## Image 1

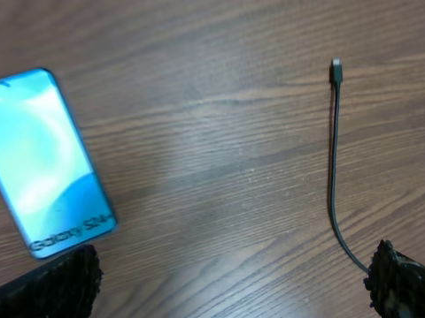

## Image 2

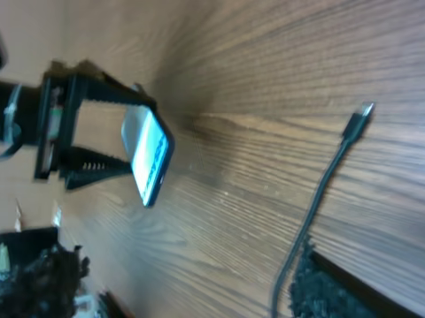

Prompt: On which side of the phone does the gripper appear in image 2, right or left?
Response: right

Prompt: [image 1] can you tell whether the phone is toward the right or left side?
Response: left

